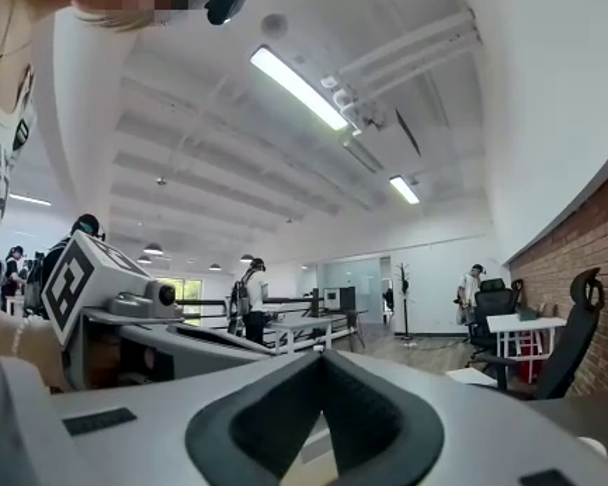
Q1. the depth at point (389, 54)? Use a full sentence.
A1. The distance between the camera and point (389, 54) comes out to 126 cm.

Q2. is point (445, 274) further away than 700 cm from cam
True or false?
A2. false

Q3. At what distance from the camera does point (504, 305) appear? Use a full sentence.
A3. The depth of point (504, 305) is 207 cm.

Q4. If I'm looking through this camera, how far away is point (386, 273)? Use a full sentence.
A4. The depth at point (386, 273) is 498 cm.

Q5. how far apart point (264, 153) and point (445, 274)
Use a full sentence.
A5. The straight-line distance between point (264, 153) and point (445, 274) is 442 cm.

Q6. What's the depth to point (264, 153)? Use a full sentence.
A6. The camera sees point (264, 153) at a depth of 373 cm.

Q7. distance from camera to point (492, 250)? Use a full sentence.
A7. Point (492, 250) has a depth from the camera of 336 cm.

